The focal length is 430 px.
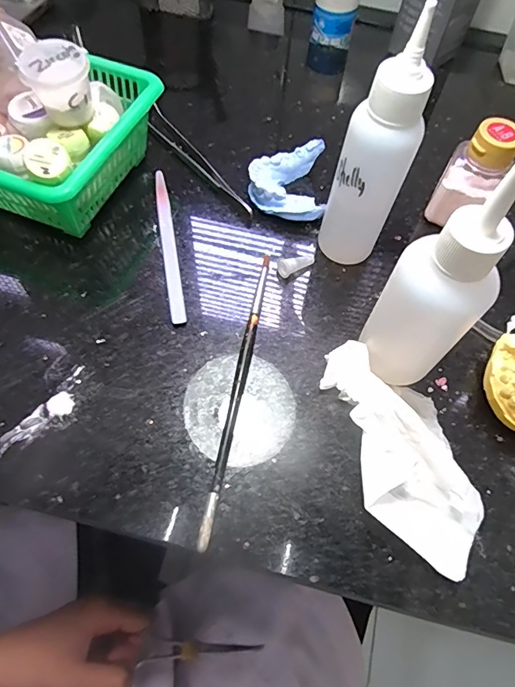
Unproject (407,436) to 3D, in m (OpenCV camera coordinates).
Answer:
(0.085, 0.052, 0.240)

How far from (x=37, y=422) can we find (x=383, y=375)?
20.0 cm

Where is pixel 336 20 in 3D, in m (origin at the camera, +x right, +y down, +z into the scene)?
(0.076, -0.311, 0.421)

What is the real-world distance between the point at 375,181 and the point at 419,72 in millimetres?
56

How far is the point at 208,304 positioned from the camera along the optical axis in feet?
0.936

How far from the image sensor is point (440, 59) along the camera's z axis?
17.64 inches

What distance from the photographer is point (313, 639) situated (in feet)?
1.216

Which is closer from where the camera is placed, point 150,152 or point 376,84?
point 376,84

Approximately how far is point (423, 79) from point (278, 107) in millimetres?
460

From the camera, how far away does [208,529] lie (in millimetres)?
216

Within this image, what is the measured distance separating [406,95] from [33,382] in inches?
9.90

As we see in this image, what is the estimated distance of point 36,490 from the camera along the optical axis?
0.224 m

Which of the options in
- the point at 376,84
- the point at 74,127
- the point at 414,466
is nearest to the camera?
the point at 376,84

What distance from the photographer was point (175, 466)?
23.4 centimetres

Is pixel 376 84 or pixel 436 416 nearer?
pixel 376 84

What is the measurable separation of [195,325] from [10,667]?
27.1 cm

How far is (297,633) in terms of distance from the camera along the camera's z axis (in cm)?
36.6

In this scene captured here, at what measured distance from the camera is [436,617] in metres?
0.206

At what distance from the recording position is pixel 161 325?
275 millimetres

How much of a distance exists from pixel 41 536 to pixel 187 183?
1.202ft

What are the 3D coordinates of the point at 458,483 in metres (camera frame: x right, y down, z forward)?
(0.108, 0.076, 0.228)

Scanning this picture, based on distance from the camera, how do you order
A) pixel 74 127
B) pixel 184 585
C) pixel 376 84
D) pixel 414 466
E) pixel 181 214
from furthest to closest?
pixel 184 585 > pixel 181 214 > pixel 74 127 > pixel 414 466 > pixel 376 84

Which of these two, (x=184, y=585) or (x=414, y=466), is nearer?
(x=414, y=466)
